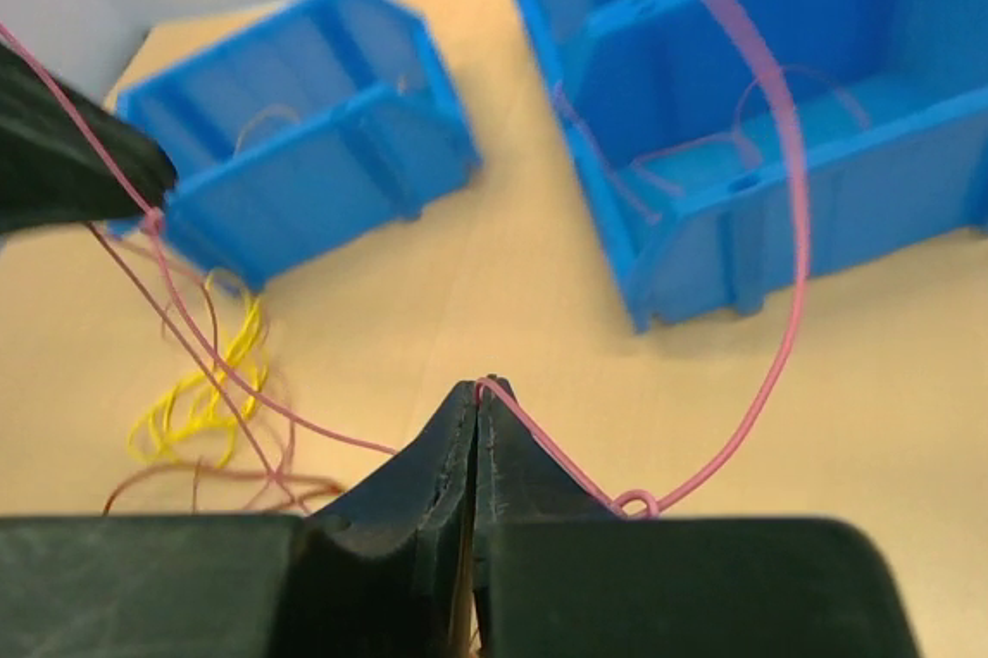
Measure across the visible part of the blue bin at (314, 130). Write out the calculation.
True size ~ 17.4 cm
Edge pixels: (246, 29), (346, 241)
Apparent size = sqrt((346 - 246)**2 + (241 - 29)**2) = 234 px
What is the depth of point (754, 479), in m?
0.343
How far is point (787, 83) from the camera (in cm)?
43.6
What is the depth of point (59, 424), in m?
0.516
